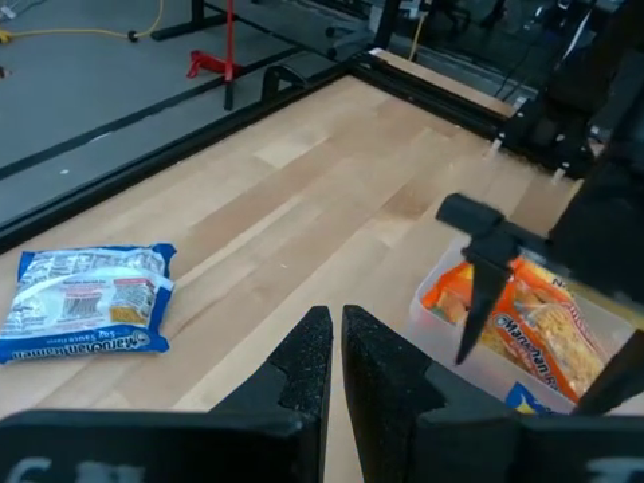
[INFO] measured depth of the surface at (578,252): 24.3cm
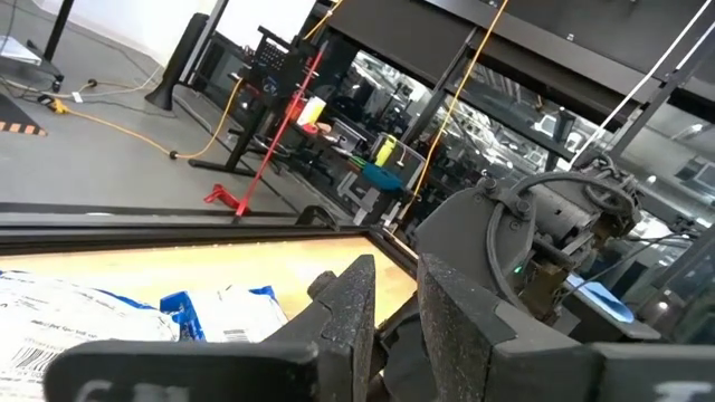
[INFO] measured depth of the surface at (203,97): 365.8cm
